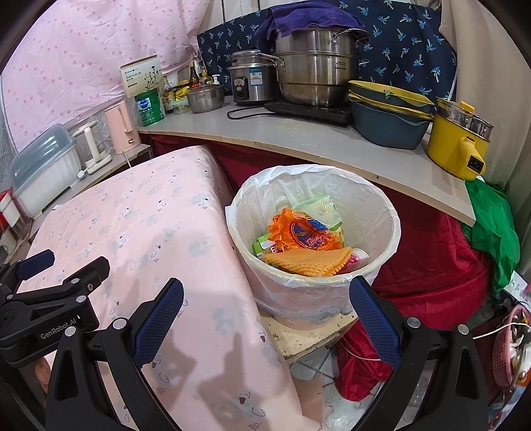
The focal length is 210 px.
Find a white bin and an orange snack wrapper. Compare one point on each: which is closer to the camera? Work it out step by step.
White bin: at (303, 301), depth ≈ 24.9 cm
Orange snack wrapper: at (292, 229), depth ≈ 33.9 cm
Depths: 24.9 < 33.9
Answer: white bin
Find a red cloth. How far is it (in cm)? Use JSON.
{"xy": [437, 280], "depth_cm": 40.6}
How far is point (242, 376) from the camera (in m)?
0.147
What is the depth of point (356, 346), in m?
0.594
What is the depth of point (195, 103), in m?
0.781
